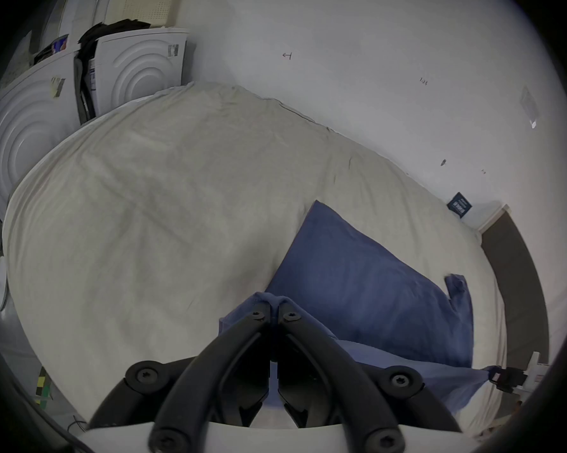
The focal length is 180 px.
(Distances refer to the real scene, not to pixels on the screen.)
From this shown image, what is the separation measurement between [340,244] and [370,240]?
0.08 metres

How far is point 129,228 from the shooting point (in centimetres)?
20.4

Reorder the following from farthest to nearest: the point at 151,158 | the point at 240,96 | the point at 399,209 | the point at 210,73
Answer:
the point at 210,73 → the point at 240,96 → the point at 399,209 → the point at 151,158

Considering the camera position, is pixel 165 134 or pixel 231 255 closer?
pixel 231 255

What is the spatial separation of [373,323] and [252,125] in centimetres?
57.2

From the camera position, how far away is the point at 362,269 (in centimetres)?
28.2

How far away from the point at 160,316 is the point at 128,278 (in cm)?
6.7

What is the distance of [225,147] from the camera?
0.38 meters

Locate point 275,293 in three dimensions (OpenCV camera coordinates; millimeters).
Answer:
(-10, 86, 223)

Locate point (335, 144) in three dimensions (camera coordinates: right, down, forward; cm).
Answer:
(19.4, -30.6, 61.3)

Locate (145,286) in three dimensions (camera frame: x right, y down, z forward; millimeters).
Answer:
(-171, 76, 173)

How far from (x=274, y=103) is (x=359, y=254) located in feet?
2.53

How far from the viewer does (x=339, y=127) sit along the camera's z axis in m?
0.81

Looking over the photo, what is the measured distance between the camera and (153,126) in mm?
358

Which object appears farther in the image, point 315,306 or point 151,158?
point 151,158

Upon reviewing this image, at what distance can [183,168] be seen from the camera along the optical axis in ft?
0.99

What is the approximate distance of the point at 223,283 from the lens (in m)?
0.21

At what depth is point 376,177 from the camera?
0.55 metres

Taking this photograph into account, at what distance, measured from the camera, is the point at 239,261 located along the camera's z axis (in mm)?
237

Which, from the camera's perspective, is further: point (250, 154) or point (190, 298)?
point (250, 154)

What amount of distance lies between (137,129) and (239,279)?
1.582ft

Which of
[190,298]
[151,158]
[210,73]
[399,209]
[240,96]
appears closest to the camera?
[190,298]

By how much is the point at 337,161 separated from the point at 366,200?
0.17 meters
